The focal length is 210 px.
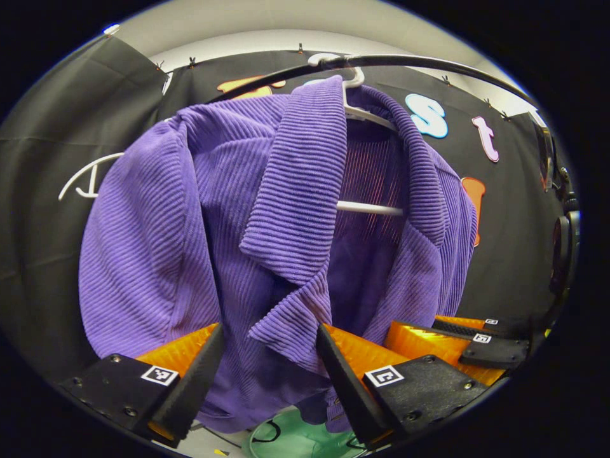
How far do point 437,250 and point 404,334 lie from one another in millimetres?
77

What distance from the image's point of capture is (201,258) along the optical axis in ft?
0.364

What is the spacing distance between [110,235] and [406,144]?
237 mm

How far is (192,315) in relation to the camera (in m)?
0.113

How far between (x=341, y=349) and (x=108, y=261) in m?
0.162

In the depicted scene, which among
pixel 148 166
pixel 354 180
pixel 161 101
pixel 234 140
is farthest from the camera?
pixel 161 101

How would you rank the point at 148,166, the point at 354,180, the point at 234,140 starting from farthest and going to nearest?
the point at 354,180 → the point at 234,140 → the point at 148,166

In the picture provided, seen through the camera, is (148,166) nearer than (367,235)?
Yes

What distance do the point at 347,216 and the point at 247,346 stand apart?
0.505 feet

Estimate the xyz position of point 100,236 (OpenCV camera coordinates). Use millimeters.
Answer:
(-136, 5, 84)

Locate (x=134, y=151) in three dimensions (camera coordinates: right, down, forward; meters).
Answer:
(-0.116, -0.064, 0.095)

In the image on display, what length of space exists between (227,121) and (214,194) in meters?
0.059

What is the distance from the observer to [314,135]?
0.113 m

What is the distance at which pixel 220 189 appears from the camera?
0.371 feet

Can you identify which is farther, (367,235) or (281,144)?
(367,235)

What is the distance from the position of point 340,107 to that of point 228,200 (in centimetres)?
10.5

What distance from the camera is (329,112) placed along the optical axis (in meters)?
0.116

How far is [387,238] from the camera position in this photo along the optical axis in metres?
0.177

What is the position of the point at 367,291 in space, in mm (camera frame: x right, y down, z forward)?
(64, 69, 188)

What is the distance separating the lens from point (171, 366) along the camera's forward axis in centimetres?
6.2

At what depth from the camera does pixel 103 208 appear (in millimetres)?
88

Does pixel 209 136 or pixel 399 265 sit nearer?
pixel 209 136

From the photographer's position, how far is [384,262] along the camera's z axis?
177 mm
